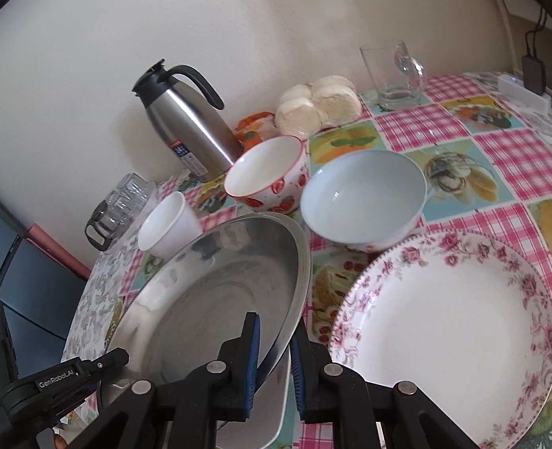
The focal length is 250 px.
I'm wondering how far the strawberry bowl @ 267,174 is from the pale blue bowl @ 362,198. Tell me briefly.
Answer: Somewhere around 16.1 centimeters.
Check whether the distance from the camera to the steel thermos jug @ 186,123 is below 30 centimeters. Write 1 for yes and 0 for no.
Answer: 0
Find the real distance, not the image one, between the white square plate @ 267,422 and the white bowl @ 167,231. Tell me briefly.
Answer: About 27.8 centimeters apart.
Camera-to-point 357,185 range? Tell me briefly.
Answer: That's 23.6 centimeters.
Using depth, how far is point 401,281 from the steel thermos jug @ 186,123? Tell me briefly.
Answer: Somewhere around 43.9 centimeters.
